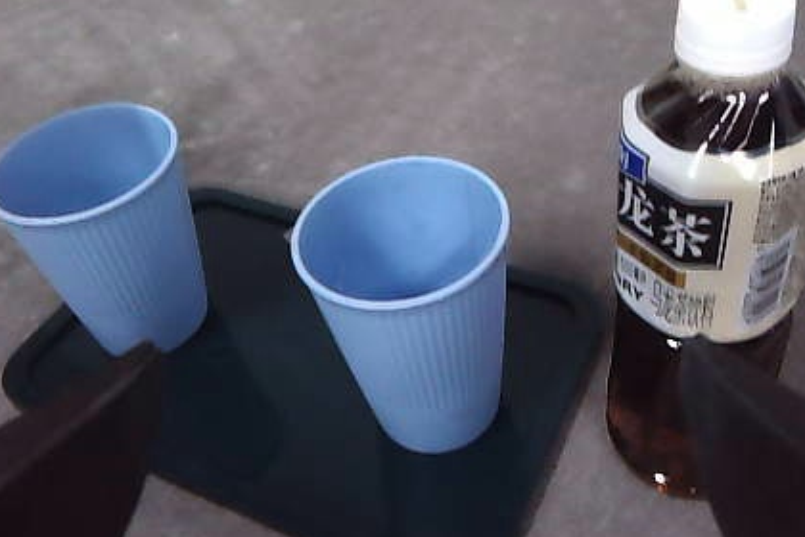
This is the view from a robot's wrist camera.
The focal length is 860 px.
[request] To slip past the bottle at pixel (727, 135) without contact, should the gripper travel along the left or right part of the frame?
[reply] left
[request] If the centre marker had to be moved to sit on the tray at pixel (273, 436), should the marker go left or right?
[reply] left
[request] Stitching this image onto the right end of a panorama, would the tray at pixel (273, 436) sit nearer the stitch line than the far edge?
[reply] yes
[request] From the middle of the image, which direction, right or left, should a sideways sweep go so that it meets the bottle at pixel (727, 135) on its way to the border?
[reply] right
